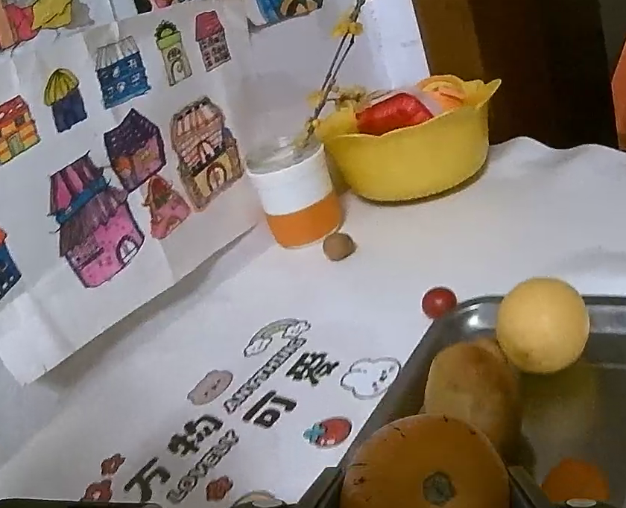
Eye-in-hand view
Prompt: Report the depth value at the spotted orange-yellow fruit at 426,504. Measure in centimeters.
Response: Relative to the camera, the spotted orange-yellow fruit at 426,504 sits at a depth of 10.8 cm.

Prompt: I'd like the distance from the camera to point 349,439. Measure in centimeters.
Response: The estimated depth of point 349,439 from the camera is 32.4 cm.

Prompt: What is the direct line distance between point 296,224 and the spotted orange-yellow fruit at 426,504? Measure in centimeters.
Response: A straight line from point 296,224 to the spotted orange-yellow fruit at 426,504 would be 48.2 cm long.

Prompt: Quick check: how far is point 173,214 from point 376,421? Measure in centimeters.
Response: The segment joining point 173,214 and point 376,421 has a length of 31.1 cm.

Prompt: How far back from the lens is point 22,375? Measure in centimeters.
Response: Point 22,375 appears at a camera distance of 42.7 cm.

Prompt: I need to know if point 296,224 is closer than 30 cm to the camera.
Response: no

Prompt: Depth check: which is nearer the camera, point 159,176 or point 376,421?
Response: Point 159,176 and point 376,421 differ in depth, and the closer of them is point 376,421.

